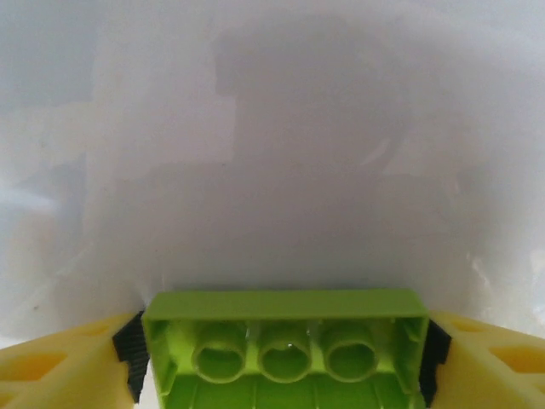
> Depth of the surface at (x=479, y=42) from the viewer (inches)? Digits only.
2.6
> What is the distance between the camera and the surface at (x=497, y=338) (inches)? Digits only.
2.8
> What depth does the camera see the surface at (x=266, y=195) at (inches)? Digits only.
3.1
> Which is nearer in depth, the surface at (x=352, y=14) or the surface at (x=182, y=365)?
surface at (x=352, y=14)
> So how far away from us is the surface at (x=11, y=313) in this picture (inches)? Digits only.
3.6
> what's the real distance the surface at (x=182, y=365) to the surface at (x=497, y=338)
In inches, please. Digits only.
3.0
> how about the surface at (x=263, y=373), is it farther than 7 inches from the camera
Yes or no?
No
